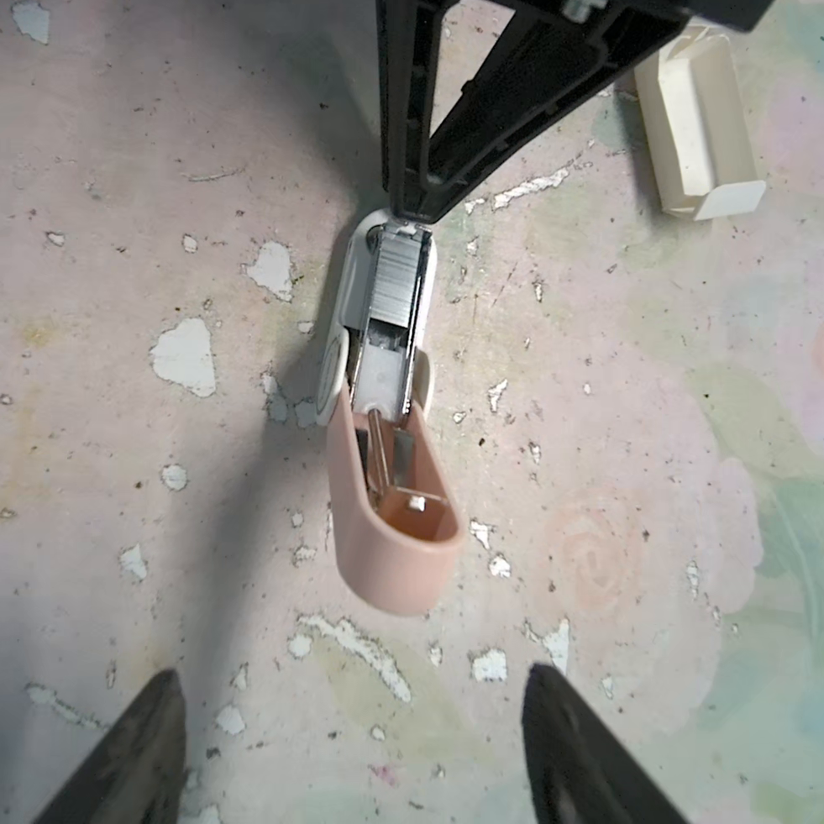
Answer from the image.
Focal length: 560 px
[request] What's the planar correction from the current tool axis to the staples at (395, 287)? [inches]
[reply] You'd move 0.5 in right and 1.3 in up.
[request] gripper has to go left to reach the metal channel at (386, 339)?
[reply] No.
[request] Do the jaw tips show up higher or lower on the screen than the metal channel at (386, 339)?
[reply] In the picture, the jaw tips appear lower than the metal channel at (386, 339).
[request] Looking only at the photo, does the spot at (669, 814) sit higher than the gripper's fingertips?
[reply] No.
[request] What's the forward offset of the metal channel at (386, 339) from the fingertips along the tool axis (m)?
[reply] Around 0.086 m forward.
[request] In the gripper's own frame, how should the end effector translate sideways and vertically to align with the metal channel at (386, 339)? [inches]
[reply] Move 0.5 in right and 0.8 in up.
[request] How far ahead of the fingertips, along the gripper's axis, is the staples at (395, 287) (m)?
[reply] 0.091 m or so.
